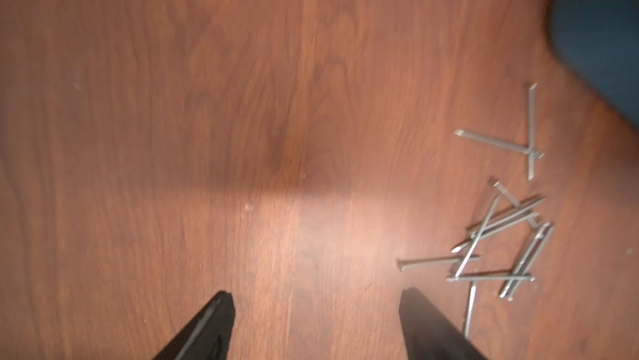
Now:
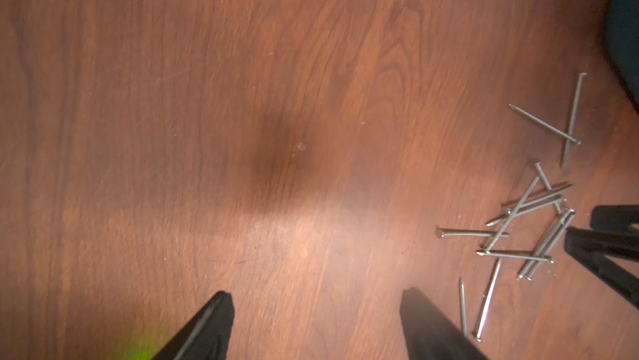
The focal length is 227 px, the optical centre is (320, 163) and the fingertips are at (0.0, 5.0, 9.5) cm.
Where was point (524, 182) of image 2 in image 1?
[486, 203]
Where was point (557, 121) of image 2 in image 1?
[515, 136]
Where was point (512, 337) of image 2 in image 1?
[505, 358]
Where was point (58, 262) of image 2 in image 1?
[60, 332]
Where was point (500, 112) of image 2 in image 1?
[447, 140]
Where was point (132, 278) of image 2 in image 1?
[120, 339]
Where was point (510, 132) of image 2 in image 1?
[461, 156]
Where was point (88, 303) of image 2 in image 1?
out of view
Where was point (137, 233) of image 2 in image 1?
[118, 302]
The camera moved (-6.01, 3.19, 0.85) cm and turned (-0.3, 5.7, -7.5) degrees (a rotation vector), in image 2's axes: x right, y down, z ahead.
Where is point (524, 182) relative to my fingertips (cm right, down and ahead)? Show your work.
Match in image 1: (486, 203)
Lens distortion: small
Corrected for the turn = (486, 203) rotated by (0.3, -5.7, 7.5) degrees = (448, 218)
Disparity in x = 448 − 524 = -76 px
Pixels from centre = 448 − 320 = 128 px
Depth = (focal length × move right − pixels from centre × move ahead) / disparity = (227 × (-6.01) − 128 × 0.85) / (-76) = (-1364.27 − 108.8) / (-76) = -1473.07 / (-76) = 19.4 cm
Right of the camera = (x − centre x) × depth / focal length = (524 − 320) × 19.4 / 227 = 17.4 cm
Down from the camera = (y − centre y) × depth / focal length = (182 − 163) × 19.4 / 227 = 1.6 cm
From the fingertips = (right, down, depth) − fingertips = (17.4, 1.6, 19.4) − (0.0, 5.0, 9.5) = (17.4, -3.4, 9.9) cm
Would the fingertips close on that exact spot? no
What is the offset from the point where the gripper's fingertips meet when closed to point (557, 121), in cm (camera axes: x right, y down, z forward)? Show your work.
Match in image 1: (515, 136)
Lens distortion: small
Corrected for the turn = (515, 136) rotated by (0.3, -5.7, 7.5) degrees = (481, 159)
Disparity in x = 481 − 557 = -76 px
Pixels from centre = 481 − 320 = 161 px
Depth = (focal length × move right − pixels from centre × move ahead) / disparity = (227 × (-6.01) − 161 × 0.85) / (-76) = (-1364.27 − 136.85) / (-76) = -1501.12 / (-76) = 19.8 cm
Right of the camera ≈ 20.8 cm
Down from the camera ≈ -3.4 cm
From the fingertips = (right, down, depth) − fingertips = (20.8, -3.4, 19.8) − (0.0, 5.0, 9.5) = (20.8, -8.4, 10.3) cm
Would the fingertips close on that exact spot? no
